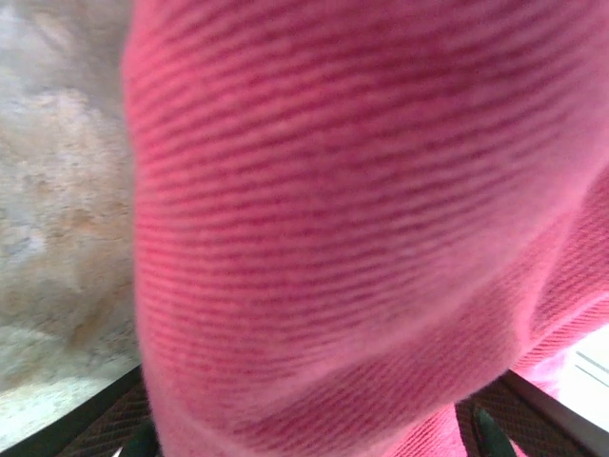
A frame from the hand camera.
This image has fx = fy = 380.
1. I want to know how far the spot at pixel [182, 203] is from the camera.
[a] 0.056 m [b] 0.028 m [c] 0.014 m
a
2. is the spot at pixel [1, 341] further away than 0.1 m from cam
[a] No [b] Yes
a
3. Tell me the distance from the viewpoint to the spot at pixel [367, 340].
[a] 0.061 m [b] 0.216 m [c] 0.407 m [d] 0.115 m
a
4. how far the spot at pixel [1, 341] from the spot at pixel [345, 250]
[a] 0.063 m [b] 0.112 m
a
